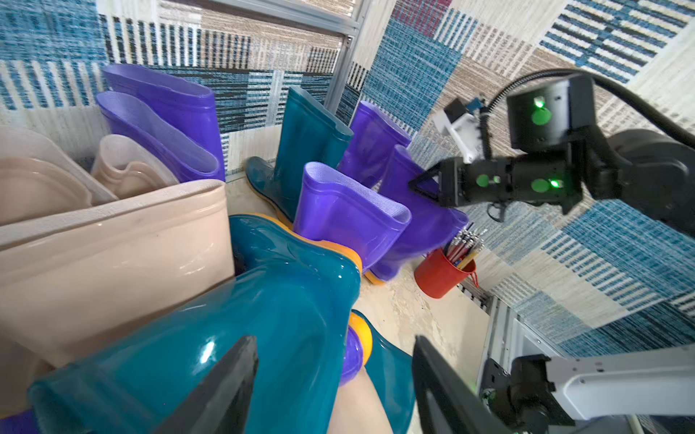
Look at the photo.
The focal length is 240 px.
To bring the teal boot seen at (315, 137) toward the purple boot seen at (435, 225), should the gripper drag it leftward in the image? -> no
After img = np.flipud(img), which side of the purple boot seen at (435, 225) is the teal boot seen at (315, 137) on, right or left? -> left
